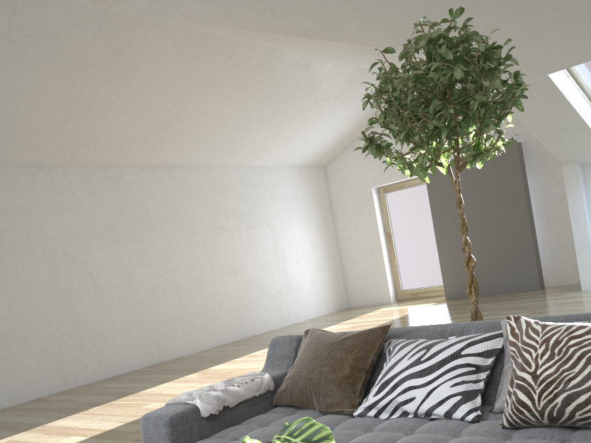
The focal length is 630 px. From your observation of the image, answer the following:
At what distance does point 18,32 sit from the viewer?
5.98m

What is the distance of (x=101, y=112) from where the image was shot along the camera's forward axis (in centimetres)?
758

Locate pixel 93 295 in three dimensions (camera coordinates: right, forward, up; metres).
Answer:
(-2.60, 8.13, -0.96)

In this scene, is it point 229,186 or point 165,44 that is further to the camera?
point 229,186

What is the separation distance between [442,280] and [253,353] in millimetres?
4400

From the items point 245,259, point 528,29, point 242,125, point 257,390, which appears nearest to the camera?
point 257,390

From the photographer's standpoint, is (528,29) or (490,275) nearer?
(528,29)

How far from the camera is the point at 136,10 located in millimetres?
6155

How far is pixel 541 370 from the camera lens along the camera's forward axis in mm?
1836

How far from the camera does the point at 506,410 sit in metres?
1.91

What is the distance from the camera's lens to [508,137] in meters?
9.83

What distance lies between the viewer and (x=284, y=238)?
36.1ft

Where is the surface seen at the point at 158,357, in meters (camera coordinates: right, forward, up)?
(-1.91, 8.66, -1.88)

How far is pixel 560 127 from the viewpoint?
24.5 ft

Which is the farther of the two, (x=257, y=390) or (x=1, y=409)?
(x=1, y=409)

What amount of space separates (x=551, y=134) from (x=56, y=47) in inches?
220

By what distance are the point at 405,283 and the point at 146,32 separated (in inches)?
261

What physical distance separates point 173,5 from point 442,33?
408 cm

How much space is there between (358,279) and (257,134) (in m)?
3.65

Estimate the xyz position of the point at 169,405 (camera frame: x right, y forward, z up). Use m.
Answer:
(-0.53, 2.59, -0.77)

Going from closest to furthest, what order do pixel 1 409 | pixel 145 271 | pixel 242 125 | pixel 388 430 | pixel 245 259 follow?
1. pixel 388 430
2. pixel 1 409
3. pixel 145 271
4. pixel 242 125
5. pixel 245 259

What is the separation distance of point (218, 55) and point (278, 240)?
4020mm

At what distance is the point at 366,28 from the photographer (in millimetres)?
6099
